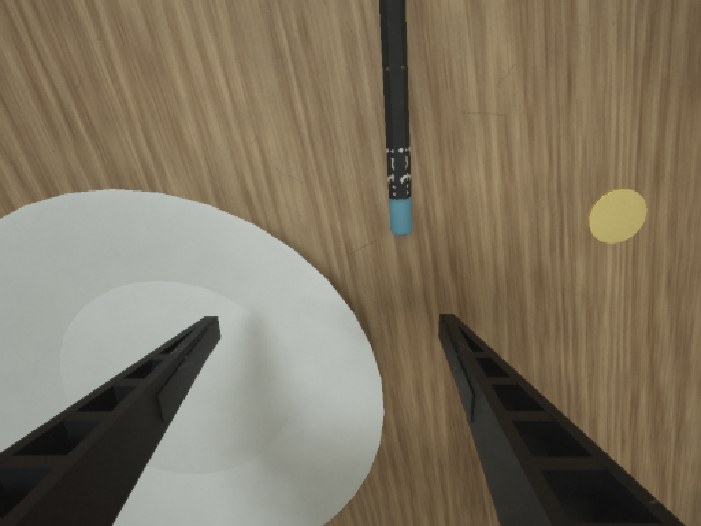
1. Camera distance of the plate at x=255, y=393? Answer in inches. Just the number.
6.8
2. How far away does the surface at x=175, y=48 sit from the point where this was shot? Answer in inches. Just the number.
5.1
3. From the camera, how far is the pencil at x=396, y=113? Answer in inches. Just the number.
5.1
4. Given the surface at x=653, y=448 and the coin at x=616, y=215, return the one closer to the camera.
coin at x=616, y=215
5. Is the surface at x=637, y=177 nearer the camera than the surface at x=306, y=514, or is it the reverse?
surface at x=637, y=177
